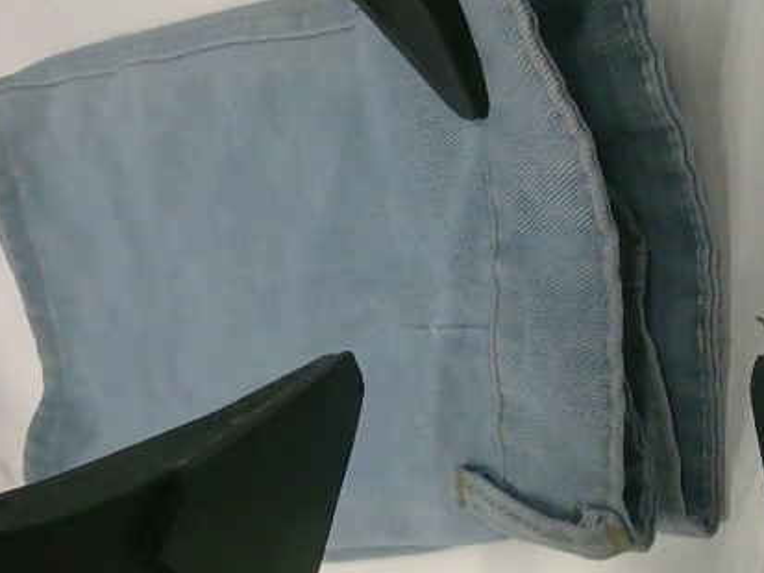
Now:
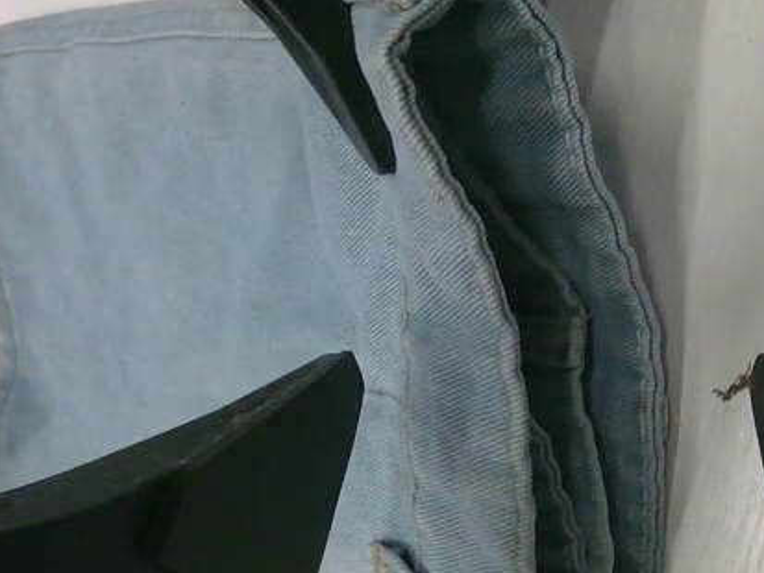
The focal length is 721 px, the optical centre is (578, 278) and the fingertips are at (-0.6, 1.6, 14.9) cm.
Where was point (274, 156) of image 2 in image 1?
[327, 141]
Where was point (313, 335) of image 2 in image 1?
[372, 300]
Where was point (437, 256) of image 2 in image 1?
[543, 176]
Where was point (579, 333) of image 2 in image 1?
[642, 259]
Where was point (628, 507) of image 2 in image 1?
[688, 421]
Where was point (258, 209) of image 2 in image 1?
[311, 194]
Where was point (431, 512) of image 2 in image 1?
[519, 426]
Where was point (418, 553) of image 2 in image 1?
[502, 470]
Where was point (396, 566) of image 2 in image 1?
[481, 485]
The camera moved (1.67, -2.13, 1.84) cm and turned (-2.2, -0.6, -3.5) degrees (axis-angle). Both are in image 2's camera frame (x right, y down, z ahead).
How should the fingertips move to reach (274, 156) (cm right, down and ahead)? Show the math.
In image 1: (327, 141)
Lens distortion: small
With the camera's turn undone = (327, 141) rotated by (2.2, 0.6, 3.5) degrees = (343, 98)
Shift in x = 343 - 274 = 69 px
Pixels from centre = 343 - 578 = -235 px
Depth = (focal length · move right - pixels from centre · move ahead) / shift = (721 · 1.67 - (-235) · 1.84) / 69 = (1204.07 - (-432.4)) / 69 = 1636.47 / 69 = 23.7 cm
Right of the camera = (x - centre x) · depth / focal length = (274 - 578) · 23.7 / 721 = -10.0 cm
Down from the camera = (y - centre y) · depth / focal length = (156 - 278) · 23.7 / 721 = -4.0 cm
Offset = (right, down, depth) - fingertips = (-10.0, -4.0, 23.7) - (-0.6, 1.6, 14.9) = (-9.4, -5.6, 8.8) cm
Would closing now pinch that exact spot? no
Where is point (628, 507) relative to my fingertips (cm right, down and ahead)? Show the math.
In image 1: (688, 421)
Lens distortion: small
With the camera's turn undone = (688, 421) rotated by (2.2, 0.6, 3.5) degrees = (687, 399)
Shift in y = 399 - 507 = -108 px
Pixels from centre = 399 - 278 = 121 px
Depth = (focal length · move down - pixels from centre · move ahead) / shift = (721 · (-2.13) - 121 · 1.84) / (-108) = (-1535.73 - 222.64) / (-108) = -1758.37 / (-108) = 16.3 cm
Right of the camera = (x - centre x) · depth / focal length = (628 - 578) · 16.3 / 721 = 1.1 cm
Down from the camera = (y - centre y) · depth / focal length = (507 - 278) · 16.3 / 721 = 5.2 cm
Offset = (right, down, depth) - fingertips = (1.1, 5.2, 16.3) - (-0.6, 1.6, 14.9) = (1.7, 3.6, 1.4) cm
Would closing now pinch that exact spot? no
